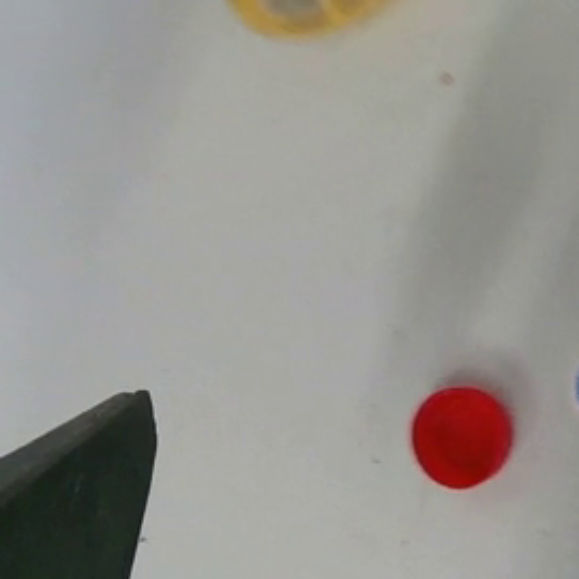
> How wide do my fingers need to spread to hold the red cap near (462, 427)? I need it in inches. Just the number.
1.3
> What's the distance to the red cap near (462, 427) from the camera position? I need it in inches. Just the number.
10.6
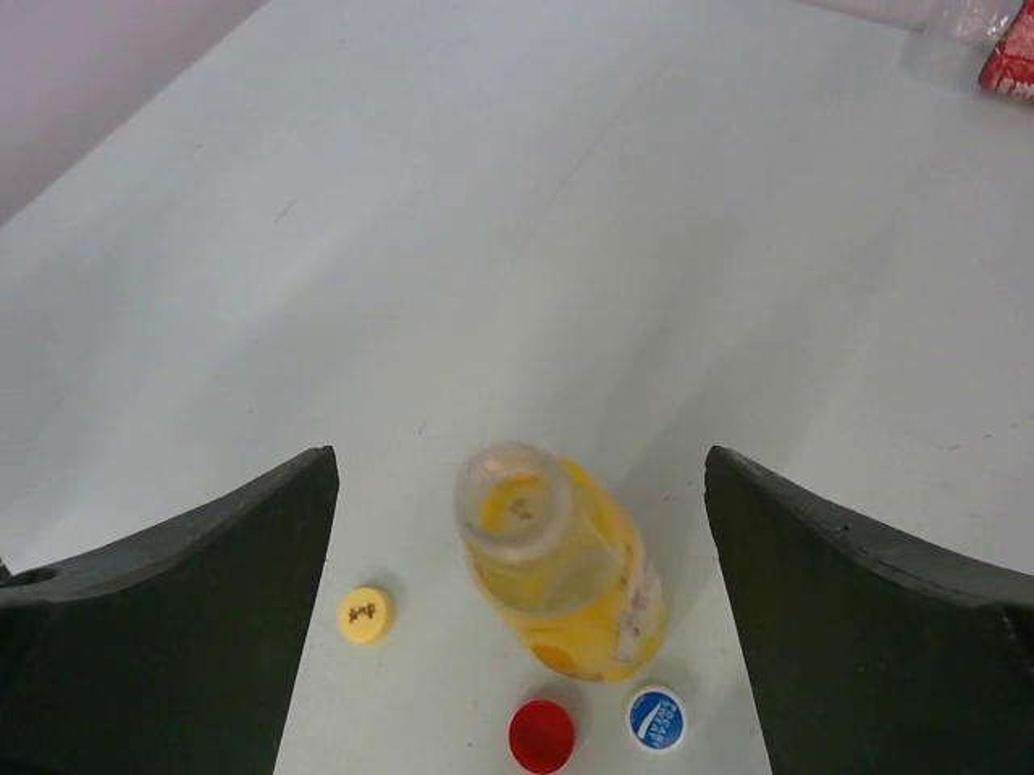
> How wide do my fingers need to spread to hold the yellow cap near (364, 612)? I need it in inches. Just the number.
1.2
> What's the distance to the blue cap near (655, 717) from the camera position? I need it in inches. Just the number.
11.7
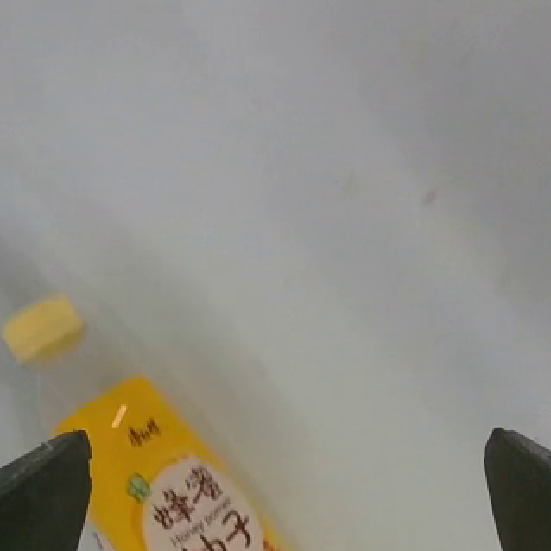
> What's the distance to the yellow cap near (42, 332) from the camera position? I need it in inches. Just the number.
11.4
